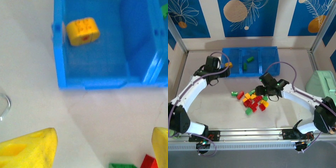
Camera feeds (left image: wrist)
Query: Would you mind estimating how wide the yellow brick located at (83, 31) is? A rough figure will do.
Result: 6 cm
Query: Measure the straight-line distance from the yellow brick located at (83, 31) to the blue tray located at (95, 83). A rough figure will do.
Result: 10 cm
